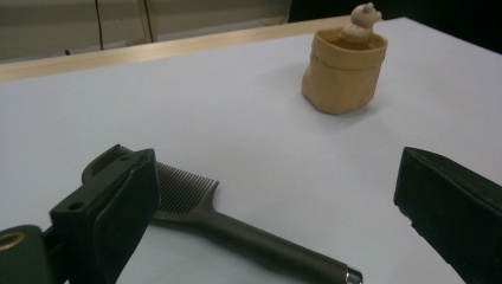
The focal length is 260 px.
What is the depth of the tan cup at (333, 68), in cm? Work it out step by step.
Physical span ≈ 7.5 cm
Endpoints: (310, 62), (377, 80)
Span in the image = √((377 − 310)² + (80 − 62)²) = 69 px
Depth = focal length × physical span / span in the image = 260 × 7.5 / 69 = 28.3 cm
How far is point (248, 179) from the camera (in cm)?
22.1
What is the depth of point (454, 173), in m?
0.072
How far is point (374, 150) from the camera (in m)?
0.261
